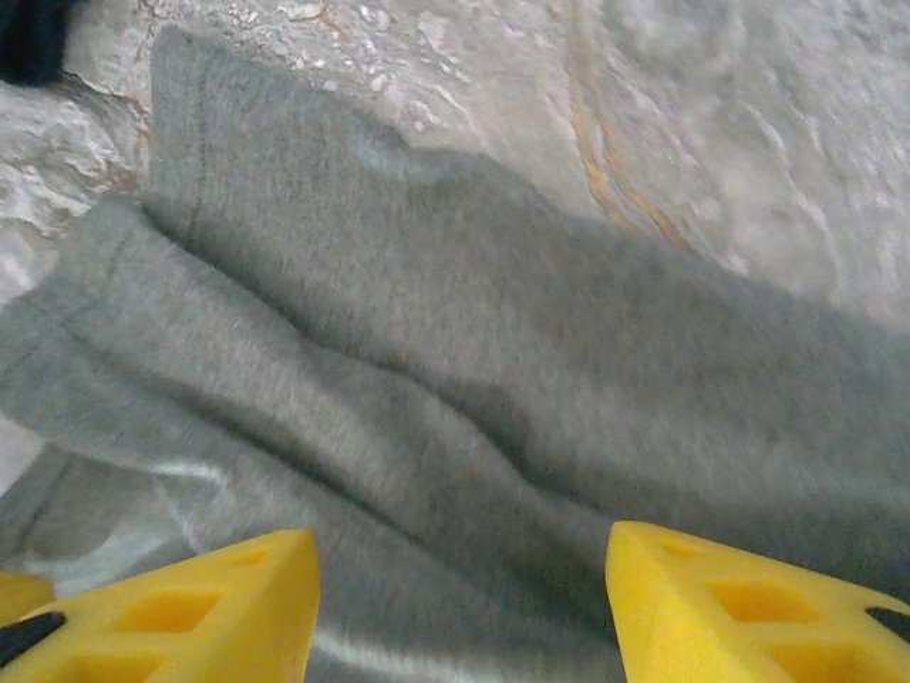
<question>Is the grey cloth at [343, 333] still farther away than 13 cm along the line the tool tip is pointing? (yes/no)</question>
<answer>no</answer>
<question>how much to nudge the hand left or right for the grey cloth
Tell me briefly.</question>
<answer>Something like 3.6 cm left.</answer>
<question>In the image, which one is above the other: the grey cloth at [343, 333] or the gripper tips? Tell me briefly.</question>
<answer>The grey cloth at [343, 333] appears above the gripper tips in the image.</answer>
